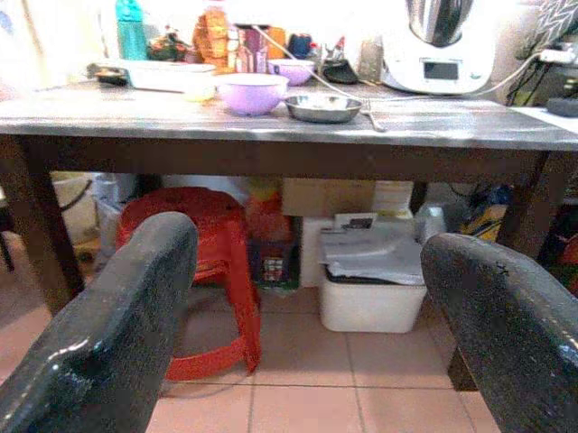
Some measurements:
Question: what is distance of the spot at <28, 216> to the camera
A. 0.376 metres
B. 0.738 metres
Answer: B.

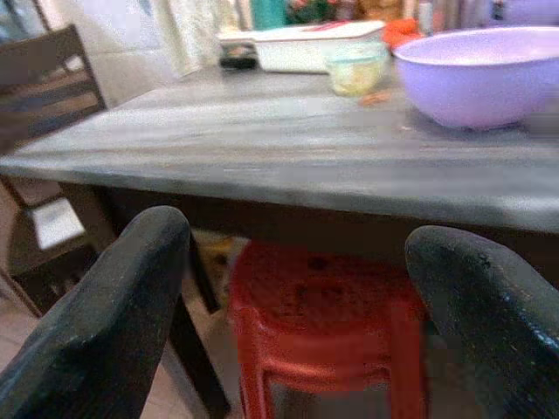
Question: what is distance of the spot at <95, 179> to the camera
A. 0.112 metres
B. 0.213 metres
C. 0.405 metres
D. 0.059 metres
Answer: C.

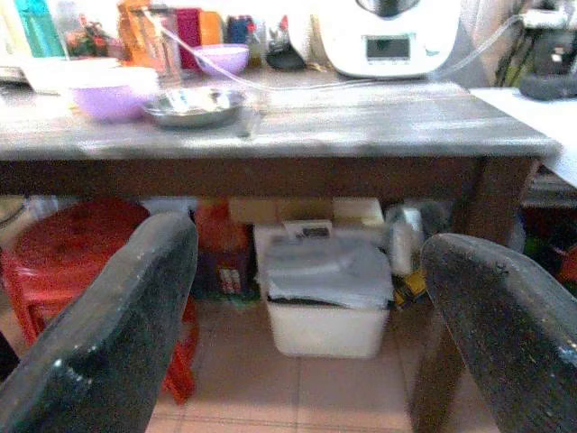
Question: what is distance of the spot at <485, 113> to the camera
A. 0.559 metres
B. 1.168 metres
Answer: A.

